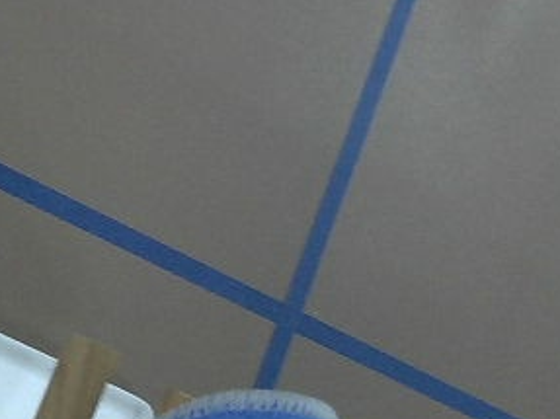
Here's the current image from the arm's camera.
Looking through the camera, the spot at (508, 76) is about 49.4cm away.
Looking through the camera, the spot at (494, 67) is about 49.1cm away.
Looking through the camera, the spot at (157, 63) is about 40.2cm away.
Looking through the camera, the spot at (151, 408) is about 38.1cm away.
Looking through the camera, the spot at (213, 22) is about 41.7cm away.
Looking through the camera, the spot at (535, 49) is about 50.5cm away.
